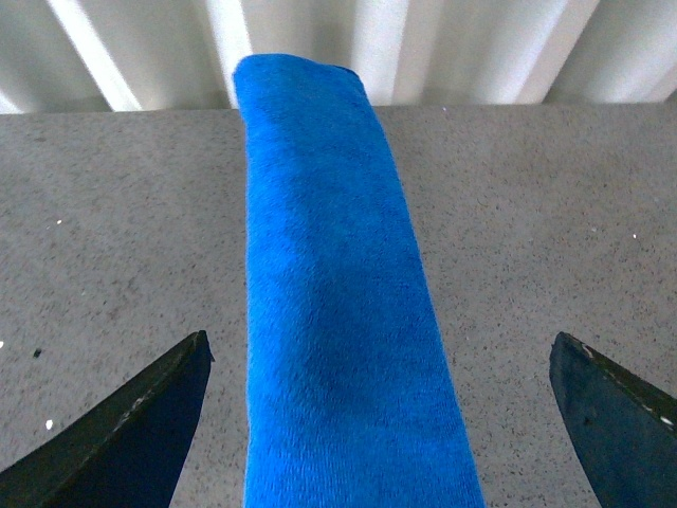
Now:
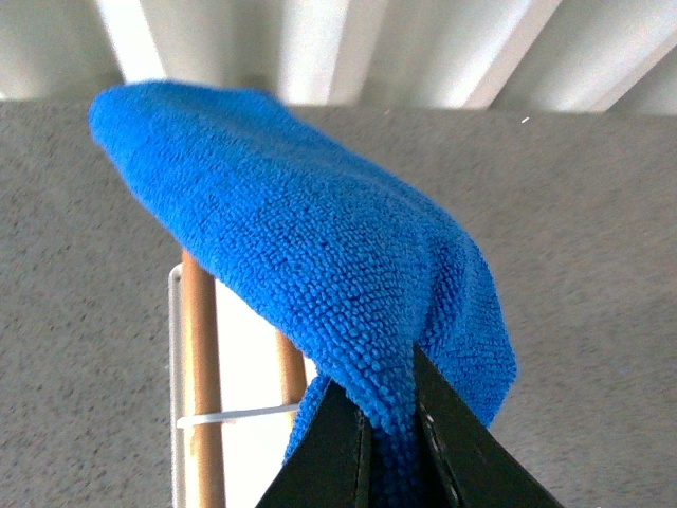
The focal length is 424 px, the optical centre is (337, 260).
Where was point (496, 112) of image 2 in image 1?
[549, 105]
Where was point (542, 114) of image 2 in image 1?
[595, 106]
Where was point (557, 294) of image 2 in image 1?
[610, 260]
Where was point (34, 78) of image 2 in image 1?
[162, 93]
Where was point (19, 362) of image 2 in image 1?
[149, 295]
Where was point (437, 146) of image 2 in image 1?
[491, 135]
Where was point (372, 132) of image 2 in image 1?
[431, 125]
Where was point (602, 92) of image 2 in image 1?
[654, 80]
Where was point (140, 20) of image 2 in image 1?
[245, 39]
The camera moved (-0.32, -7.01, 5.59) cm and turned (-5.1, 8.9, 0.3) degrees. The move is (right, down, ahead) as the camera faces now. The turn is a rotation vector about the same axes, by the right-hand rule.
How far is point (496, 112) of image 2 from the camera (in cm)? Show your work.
Match in image 1: (549, 105)
Lens distortion: small
Corrected for the turn = (549, 105) rotated by (5.1, -8.9, -0.3) degrees = (477, 71)
Disparity in y = 71 - 112 = -41 px
Pixels from centre = 71 - 260 = -189 px
Depth = (focal length · move down - pixels from centre · move ahead) / disparity = (424 · (-7.01) - (-189) · 5.59) / (-41) = (-2972.24 - (-1056.51)) / (-41) = -1915.73 / (-41) = 46.7 cm
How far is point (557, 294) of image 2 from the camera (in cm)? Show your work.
Match in image 1: (610, 260)
Lens distortion: small
Corrected for the turn = (610, 260) rotated by (5.1, -8.9, -0.3) degrees = (525, 222)
Disparity in y = 222 - 294 = -72 px
Pixels from centre = 222 - 260 = -38 px
Depth = (focal length · move down - pixels from centre · move ahead) / disparity = (424 · (-7.01) - (-38) · 5.59) / (-72) = (-2972.24 - (-212.42)) / (-72) = -2759.82 / (-72) = 38.3 cm
